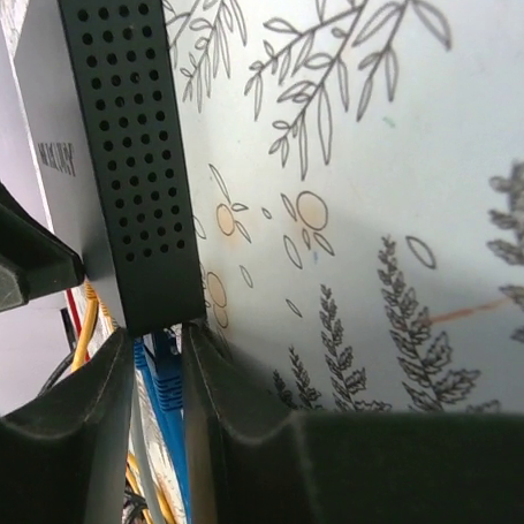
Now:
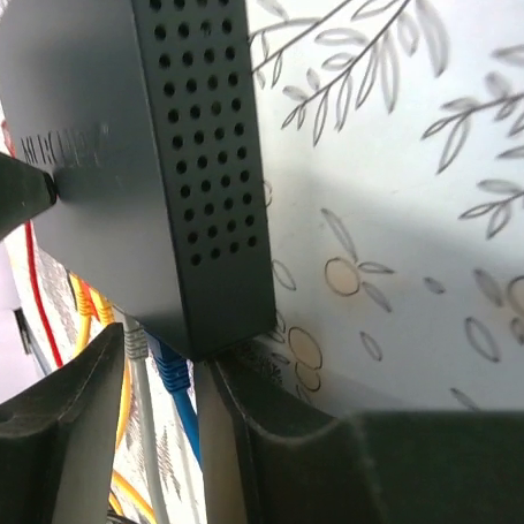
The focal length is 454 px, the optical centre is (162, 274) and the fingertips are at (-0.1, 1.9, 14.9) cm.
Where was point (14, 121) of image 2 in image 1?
[32, 127]
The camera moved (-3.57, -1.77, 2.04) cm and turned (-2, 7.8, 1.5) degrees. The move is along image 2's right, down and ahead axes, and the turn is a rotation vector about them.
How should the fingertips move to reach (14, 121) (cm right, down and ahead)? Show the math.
Match in image 1: (32, 127)
Lens distortion: small
Corrected for the turn = (32, 127) rotated by (2, -7.8, -1.5) degrees = (-45, 106)
Parallax in x = -45 - 14 = -59 px
Pixels from centre = -45 - 162 = -207 px
Depth = (focal length * move right - pixels from centre * move ahead) / parallax = (454 * (-3.57) - (-207) * 2.04) / (-59) = (-1620.78 - (-422.28)) / (-59) = -1198.5 / (-59) = 20.3 cm
Right of the camera = (x - centre x) * depth / focal length = (14 - 162) * 20.3 / 454 = -6.6 cm
Down from the camera = (y - centre y) * depth / focal length = (121 - 274) * 20.3 / 454 = -6.8 cm
From the fingertips = (right, down, depth) - fingertips = (-6.6, -6.8, 20.3) - (-0.1, 1.9, 14.9) = (-6.5, -8.7, 5.4) cm
Between the fingers? no
